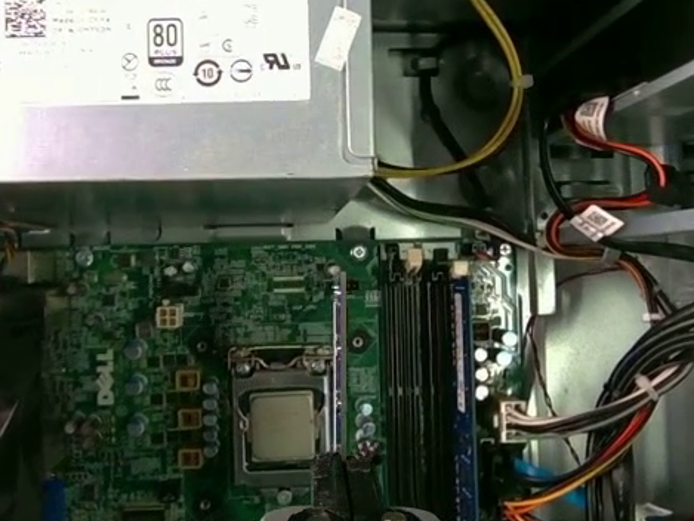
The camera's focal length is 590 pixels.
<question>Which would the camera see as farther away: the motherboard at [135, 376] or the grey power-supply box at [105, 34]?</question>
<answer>motherboard</answer>
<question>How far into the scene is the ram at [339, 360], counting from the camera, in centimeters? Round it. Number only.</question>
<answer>28</answer>
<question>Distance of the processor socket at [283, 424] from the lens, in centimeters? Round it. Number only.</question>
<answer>28</answer>
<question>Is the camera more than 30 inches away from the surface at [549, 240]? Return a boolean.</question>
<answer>False</answer>
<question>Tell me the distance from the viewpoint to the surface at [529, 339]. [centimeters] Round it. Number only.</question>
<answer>31</answer>
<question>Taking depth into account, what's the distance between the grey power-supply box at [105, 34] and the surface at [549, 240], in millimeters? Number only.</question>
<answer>211</answer>
